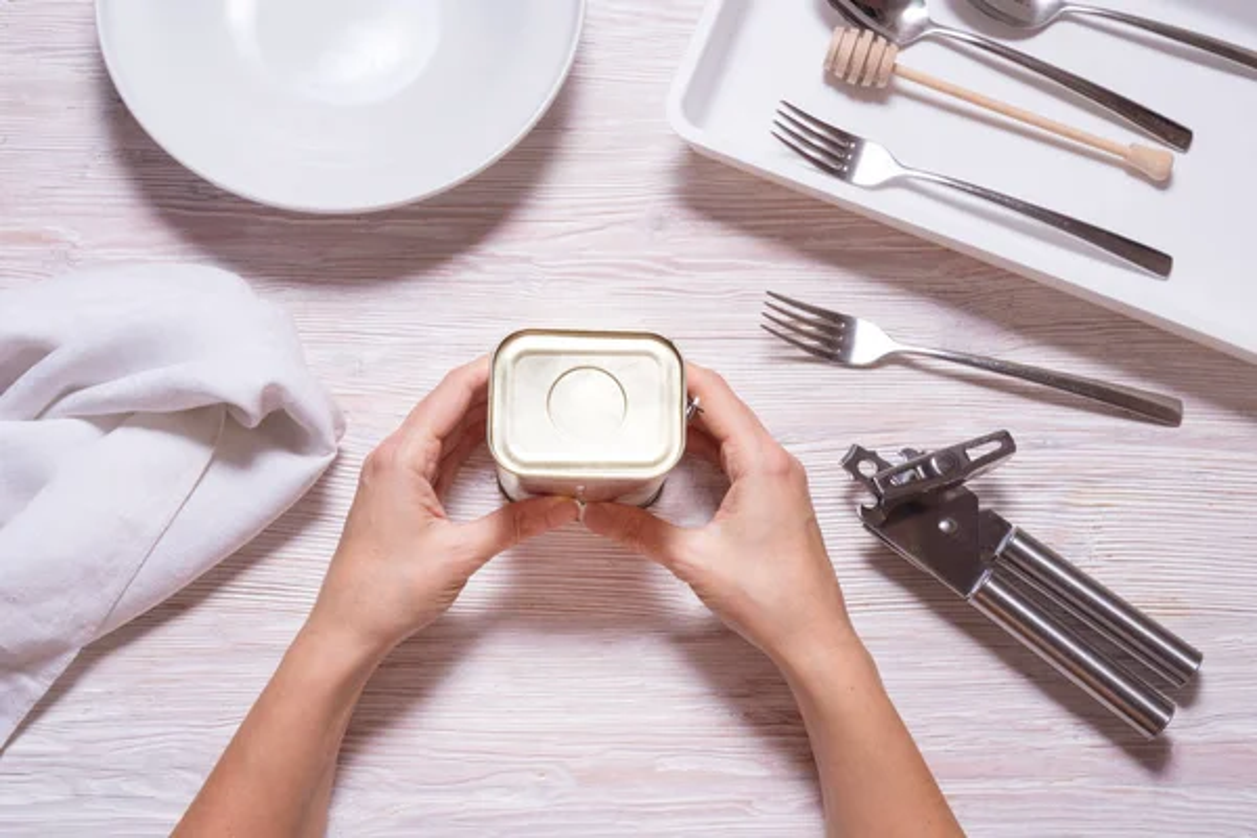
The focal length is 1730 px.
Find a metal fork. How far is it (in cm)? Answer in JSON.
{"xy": [883, 346], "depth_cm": 82.8}
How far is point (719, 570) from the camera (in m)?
0.74
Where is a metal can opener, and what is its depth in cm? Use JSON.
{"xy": [1023, 579], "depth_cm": 79.8}
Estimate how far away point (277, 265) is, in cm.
83.7
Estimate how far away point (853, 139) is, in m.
0.83
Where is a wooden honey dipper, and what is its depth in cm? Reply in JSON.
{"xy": [885, 61], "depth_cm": 83.0}
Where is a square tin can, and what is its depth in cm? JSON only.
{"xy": [587, 413], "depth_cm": 64.6}
